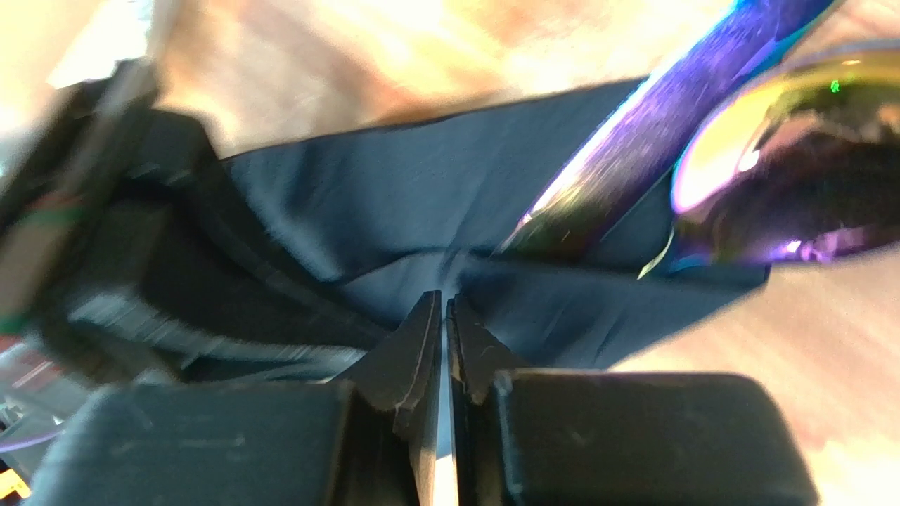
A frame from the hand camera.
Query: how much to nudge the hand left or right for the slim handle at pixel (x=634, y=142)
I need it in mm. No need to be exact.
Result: 44 mm right
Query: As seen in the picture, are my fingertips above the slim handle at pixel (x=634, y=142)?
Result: Nope
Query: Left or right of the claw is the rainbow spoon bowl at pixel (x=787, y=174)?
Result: Right
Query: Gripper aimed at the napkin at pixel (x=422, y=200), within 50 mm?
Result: Yep
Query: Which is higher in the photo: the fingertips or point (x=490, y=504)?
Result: The fingertips
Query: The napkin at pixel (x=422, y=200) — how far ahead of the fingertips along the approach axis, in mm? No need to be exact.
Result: ~21 mm
